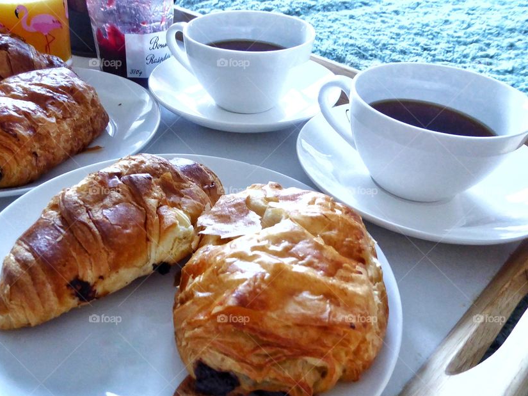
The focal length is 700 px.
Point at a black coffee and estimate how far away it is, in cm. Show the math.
Pixel: (432, 117)
Endpoints: (370, 104), (495, 134)
Span in pixels = √((495 - 370)² + (134 - 104)²) = 129 px
Physical span ≈ 7.8 cm
Depth = focal length × physical span / span in pixels = 700 × 7.8 / 129 = 42.3 cm
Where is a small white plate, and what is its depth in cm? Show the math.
Pixel: (216, 117)
Endpoints: (152, 94), (335, 102)
Span in pixels = √((335 - 152)² + (102 - 94)²) = 183 px
Physical span ≈ 13.0 cm
Depth = focal length × physical span / span in pixels = 700 × 13.0 / 183 = 49.7 cm
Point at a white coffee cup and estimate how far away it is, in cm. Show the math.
Pixel: (242, 67)
Endpoints: (172, 54), (309, 57)
Span in pixels = √((309 - 172)² + (57 - 54)²) = 137 px
Physical span ≈ 9.3 cm
Depth = focal length × physical span / span in pixels = 700 × 9.3 / 137 = 47.5 cm
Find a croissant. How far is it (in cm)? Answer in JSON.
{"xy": [102, 238], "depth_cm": 35.9}
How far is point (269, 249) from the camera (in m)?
0.33
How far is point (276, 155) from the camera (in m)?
0.47
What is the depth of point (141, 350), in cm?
34.5
